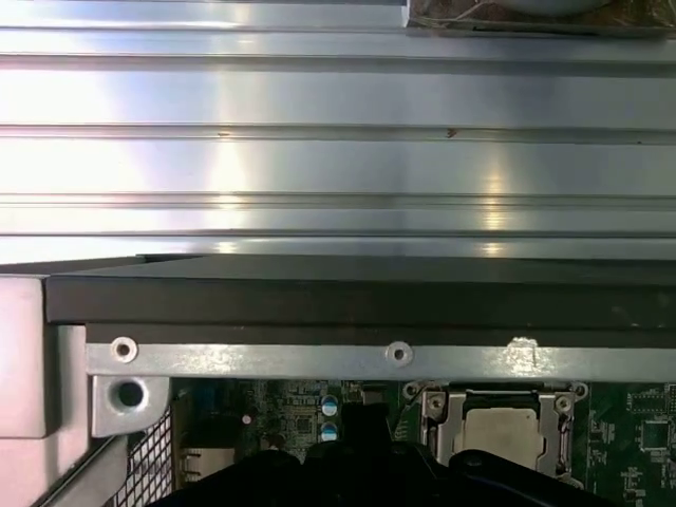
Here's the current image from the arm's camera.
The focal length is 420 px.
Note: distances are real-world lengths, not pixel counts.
How far from pixel [630, 462] is pixel [410, 56]? 26.3 cm
I need the actual distance from pixel [167, 228] to pixel [356, 296], not the on-screen one. 20.3 cm
Pixel [630, 462] — depth? 23.3 cm
From the camera's point of view, which is nearer: pixel [356, 296] or pixel [167, 228]? Pixel [356, 296]
how far between pixel [303, 51] and pixel [120, 89] 10.8 cm
Distance of pixel [410, 56] from the lens? 24.4 cm
distance camera pixel [303, 51] 24.2 cm
